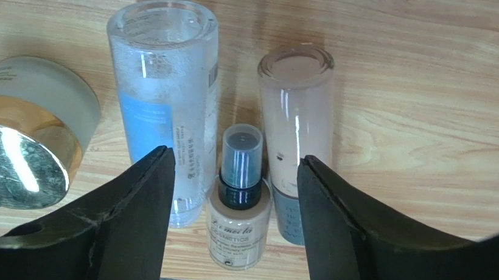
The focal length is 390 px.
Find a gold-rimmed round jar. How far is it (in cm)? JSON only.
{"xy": [11, 144], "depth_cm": 16.2}
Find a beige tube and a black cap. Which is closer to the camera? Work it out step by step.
Beige tube: pixel (297, 117), depth ≈ 16.8 cm
Black cap: pixel (241, 203), depth ≈ 20.3 cm
Comparison: 16.8 < 20.3
Closer to the camera: beige tube
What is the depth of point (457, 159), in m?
0.217
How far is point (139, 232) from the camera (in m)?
0.099
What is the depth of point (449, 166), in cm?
22.1
